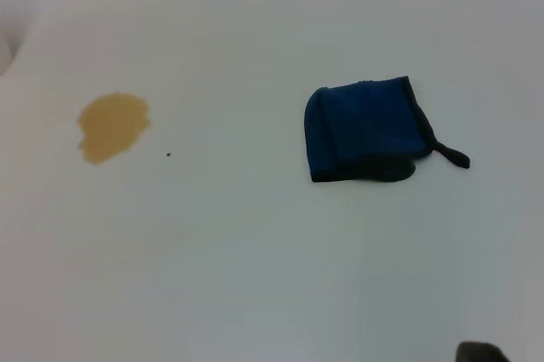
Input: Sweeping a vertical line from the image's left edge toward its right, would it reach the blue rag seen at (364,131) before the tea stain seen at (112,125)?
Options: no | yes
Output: no
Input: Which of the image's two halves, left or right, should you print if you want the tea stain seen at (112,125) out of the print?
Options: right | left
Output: right
